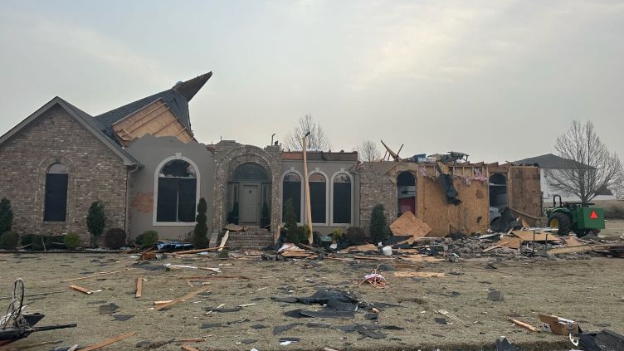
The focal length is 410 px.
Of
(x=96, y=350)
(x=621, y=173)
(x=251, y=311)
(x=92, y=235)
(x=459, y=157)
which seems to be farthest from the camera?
(x=621, y=173)

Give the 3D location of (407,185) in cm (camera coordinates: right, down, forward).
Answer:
(545, 57, 2351)

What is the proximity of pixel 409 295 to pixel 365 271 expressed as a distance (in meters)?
3.53

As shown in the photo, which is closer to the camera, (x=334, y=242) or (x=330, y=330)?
(x=330, y=330)

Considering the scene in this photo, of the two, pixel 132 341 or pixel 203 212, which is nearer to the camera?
pixel 132 341

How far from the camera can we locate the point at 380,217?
62.2 feet

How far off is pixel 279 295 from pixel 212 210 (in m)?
11.0

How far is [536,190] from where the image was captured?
23301 millimetres

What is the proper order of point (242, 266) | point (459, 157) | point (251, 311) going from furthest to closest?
point (459, 157) → point (242, 266) → point (251, 311)

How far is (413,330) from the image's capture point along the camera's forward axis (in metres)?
5.90

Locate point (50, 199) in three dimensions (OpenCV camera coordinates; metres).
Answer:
(-11.09, 1.02, 17.20)

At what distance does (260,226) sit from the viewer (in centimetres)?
1931

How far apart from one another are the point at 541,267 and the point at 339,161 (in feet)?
32.3

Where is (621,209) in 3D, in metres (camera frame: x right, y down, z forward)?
(27.71, 3.05, 37.20)

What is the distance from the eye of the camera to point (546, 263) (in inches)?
554

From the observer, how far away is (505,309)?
7.23m

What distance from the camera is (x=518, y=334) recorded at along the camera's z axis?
5.66 metres

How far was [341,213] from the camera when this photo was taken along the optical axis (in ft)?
65.5

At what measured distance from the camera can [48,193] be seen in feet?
56.5

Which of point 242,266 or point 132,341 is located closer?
point 132,341

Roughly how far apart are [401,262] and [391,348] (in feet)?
29.1

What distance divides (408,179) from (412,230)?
4.71 metres

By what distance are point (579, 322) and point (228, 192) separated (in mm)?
15335
